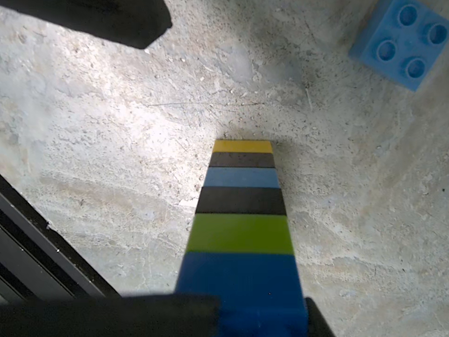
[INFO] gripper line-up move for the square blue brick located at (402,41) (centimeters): right: 7.7, up: 5.9
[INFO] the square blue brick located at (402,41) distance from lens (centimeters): 14.5
